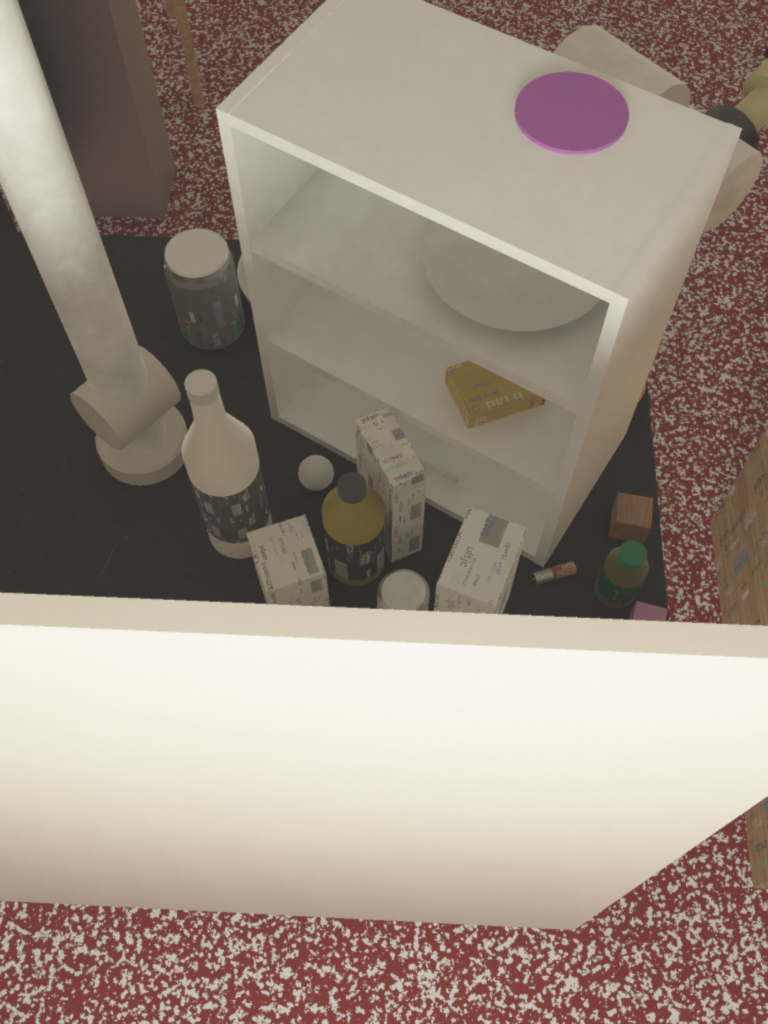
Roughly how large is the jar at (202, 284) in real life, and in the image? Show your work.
True span ≈ 15.6 cm
Opposite edges: (191, 229), (215, 348)
Span in the image = √((215 − 191)² + (348 − 229)²) = 121 px
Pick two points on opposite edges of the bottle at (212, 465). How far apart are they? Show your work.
True span ≈ 7.2 cm
Opposite edges: (188, 472), (257, 455)
Span in the image = √((257 − 188)² + (472 − 455)²) = 71 px
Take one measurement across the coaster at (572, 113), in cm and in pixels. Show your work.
True span ≈ 9.6 cm
Opposite edges: (514, 113), (628, 113)
Span in the image = 628 − 514 = 114 px
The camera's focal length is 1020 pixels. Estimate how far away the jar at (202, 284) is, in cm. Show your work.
Depth = focal length × true span ÷ span in the image = 1020 × 15.6 ÷ 121 = 131.5 cm
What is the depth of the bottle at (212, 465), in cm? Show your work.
Depth = focal length × true span ÷ span in the image = 1020 × 7.2 ÷ 71 = 103.4 cm
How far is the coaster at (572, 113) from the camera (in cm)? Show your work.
Depth = focal length × true span ÷ span in the image = 1020 × 9.6 ÷ 114 = 85.9 cm
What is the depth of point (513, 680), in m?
0.634
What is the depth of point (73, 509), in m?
1.234
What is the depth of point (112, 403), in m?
1.128
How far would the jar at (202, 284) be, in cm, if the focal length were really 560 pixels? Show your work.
Depth = focal length × true span ÷ span in the image = 560 × 15.6 ÷ 121 = 72.2 cm
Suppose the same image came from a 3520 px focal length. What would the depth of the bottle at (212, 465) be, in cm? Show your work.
Depth = focal length × true span ÷ span in the image = 3520 × 7.2 ÷ 71 = 357.0 cm
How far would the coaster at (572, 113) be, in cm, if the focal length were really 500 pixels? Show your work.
Depth = focal length × true span ÷ span in the image = 500 × 9.6 ÷ 114 = 42.1 cm
